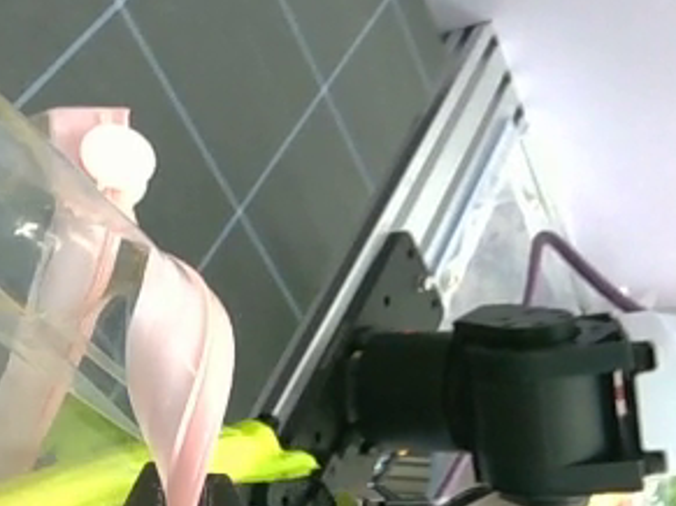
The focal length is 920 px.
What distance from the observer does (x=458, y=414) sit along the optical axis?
43.0cm

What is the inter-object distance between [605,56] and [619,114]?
49 mm

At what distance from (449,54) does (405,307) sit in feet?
0.65

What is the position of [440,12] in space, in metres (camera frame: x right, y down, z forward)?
(0.067, -0.162, 0.665)

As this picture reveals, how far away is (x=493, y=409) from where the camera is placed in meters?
0.41

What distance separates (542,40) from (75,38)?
0.40m

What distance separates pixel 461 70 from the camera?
2.094 ft

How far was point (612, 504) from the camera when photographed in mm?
619

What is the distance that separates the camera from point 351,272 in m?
0.50

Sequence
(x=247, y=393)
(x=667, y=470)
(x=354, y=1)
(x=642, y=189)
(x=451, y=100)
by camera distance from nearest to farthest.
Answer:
(x=667, y=470) → (x=247, y=393) → (x=354, y=1) → (x=451, y=100) → (x=642, y=189)

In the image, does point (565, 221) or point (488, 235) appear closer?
point (488, 235)

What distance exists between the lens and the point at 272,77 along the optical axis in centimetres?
46.2

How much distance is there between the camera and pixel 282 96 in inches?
18.46

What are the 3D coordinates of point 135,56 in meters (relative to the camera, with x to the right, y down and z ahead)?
(-0.084, -0.081, 0.381)

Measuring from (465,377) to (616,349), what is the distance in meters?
0.07

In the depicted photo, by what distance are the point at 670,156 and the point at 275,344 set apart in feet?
1.26

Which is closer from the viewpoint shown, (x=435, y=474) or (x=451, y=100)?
(x=435, y=474)

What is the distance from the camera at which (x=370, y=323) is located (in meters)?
0.50

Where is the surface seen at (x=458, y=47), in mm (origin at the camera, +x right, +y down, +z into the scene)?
(79, -137, 657)

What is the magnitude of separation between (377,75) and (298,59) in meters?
0.08

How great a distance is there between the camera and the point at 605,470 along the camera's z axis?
0.39 metres

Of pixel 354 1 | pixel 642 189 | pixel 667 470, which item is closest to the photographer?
pixel 667 470
